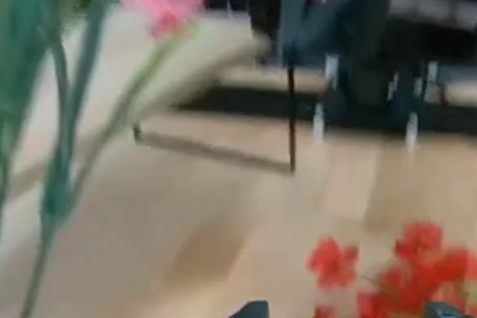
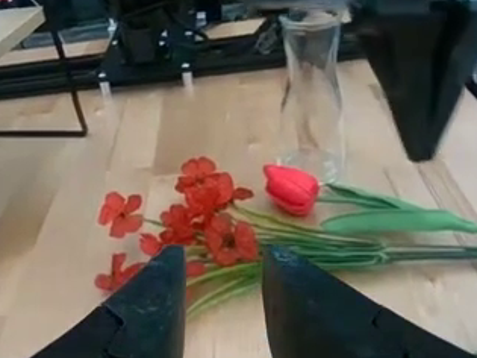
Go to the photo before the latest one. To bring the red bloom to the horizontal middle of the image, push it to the left.
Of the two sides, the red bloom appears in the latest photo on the left.
